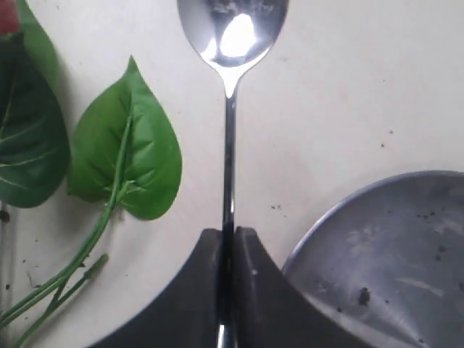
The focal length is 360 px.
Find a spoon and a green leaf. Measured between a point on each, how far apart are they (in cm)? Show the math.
Spoon: at (233, 32), depth ≈ 11.9 cm
Green leaf: at (154, 159), depth ≈ 24.4 cm
Offset across the image ≈ 6.8 cm
Depth offset = 24.4 - 11.9 = 12.5 cm
Distance = √(offset across the image² + depth offset²) = √(6.8² + 12.5²) = 14.2 cm
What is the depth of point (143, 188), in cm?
24.1
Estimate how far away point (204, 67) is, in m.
0.260
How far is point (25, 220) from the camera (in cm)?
24.3
